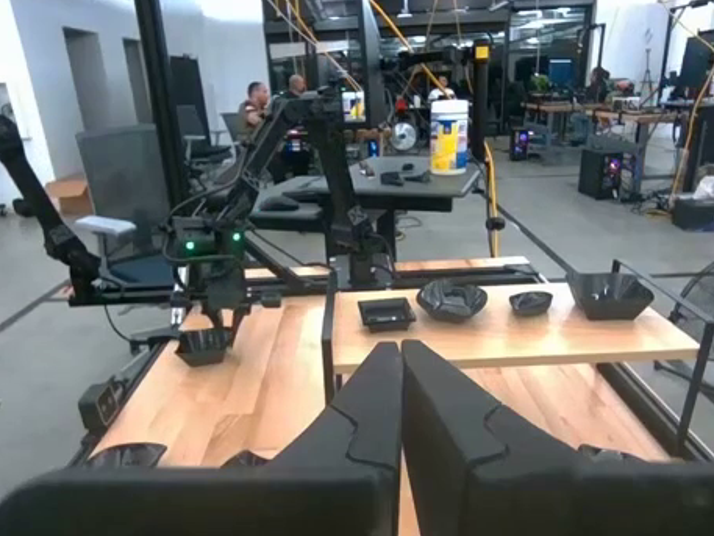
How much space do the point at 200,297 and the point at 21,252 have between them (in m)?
4.176

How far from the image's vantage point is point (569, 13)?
5.038 meters

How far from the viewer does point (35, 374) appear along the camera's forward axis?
2.432m

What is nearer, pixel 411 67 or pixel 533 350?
pixel 533 350

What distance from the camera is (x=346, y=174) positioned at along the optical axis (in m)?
0.998

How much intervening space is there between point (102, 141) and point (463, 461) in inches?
93.90

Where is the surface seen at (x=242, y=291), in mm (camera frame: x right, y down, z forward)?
(-187, 39, 832)

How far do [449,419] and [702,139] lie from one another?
447.7 centimetres

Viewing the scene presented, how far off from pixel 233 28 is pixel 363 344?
211.86 inches

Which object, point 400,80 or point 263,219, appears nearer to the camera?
point 263,219

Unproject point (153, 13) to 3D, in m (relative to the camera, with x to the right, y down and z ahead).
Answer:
(-0.364, -0.456, 0.906)

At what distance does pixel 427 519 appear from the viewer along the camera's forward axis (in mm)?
79

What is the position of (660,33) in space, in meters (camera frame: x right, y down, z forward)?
(2.862, -2.213, 4.790)

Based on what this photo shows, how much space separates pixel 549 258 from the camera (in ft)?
11.374

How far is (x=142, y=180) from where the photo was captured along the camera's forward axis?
87.05 inches

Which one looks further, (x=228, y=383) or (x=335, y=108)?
(x=335, y=108)

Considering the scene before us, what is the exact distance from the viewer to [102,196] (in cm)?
212.0

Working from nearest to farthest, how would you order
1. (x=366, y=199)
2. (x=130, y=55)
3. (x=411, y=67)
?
(x=366, y=199) → (x=411, y=67) → (x=130, y=55)

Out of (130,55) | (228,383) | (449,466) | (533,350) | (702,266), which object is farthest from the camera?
(130,55)

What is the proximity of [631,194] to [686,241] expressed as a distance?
1220 mm

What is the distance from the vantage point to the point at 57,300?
3.266m

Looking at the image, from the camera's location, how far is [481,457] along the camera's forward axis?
6.1 cm

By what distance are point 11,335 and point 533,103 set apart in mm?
5020
